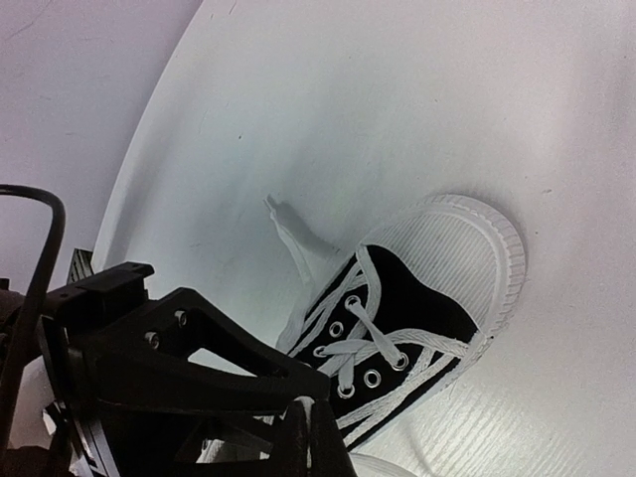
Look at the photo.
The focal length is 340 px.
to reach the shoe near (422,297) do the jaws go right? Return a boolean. true
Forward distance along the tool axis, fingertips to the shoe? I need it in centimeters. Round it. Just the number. 6
